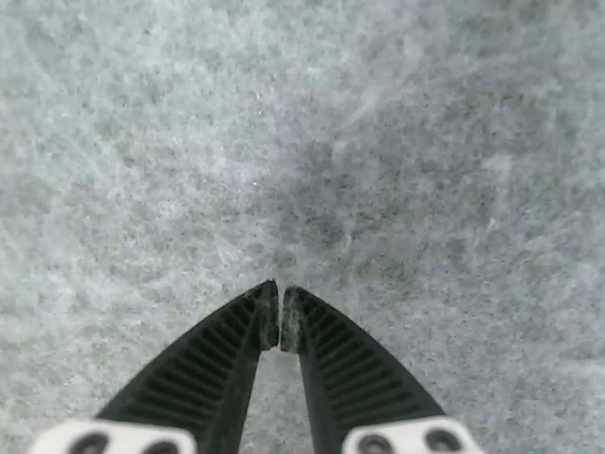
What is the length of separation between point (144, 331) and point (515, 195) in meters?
0.12

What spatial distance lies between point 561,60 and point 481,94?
0.02 metres

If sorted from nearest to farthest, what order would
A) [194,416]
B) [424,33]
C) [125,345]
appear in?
[194,416]
[424,33]
[125,345]

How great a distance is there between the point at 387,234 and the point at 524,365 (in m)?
0.06

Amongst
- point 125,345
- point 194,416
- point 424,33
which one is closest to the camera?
point 194,416

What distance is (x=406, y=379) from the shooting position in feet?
0.29

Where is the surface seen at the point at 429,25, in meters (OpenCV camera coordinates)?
(0.034, -0.050, 0.110)

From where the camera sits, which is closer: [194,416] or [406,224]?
[194,416]

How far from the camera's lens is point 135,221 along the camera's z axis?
12.5cm

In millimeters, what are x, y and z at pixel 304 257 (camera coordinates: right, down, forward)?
(3, 11, 126)

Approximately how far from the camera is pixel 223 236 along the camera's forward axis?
0.12 metres

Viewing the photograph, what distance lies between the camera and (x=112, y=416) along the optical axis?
0.08 m

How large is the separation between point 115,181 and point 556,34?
124mm

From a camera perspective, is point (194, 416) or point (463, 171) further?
point (463, 171)

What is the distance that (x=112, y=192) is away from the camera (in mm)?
124

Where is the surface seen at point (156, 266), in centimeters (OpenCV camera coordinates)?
(-4.2, 1.3, 12.8)

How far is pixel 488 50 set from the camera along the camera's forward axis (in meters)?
0.11

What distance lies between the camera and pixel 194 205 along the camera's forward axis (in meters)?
0.12

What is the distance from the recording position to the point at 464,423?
138 millimetres

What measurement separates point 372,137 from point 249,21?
0.04 metres

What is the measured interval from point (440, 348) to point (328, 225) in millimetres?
52

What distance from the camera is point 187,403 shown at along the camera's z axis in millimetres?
83

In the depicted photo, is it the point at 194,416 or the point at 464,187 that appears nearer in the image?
the point at 194,416
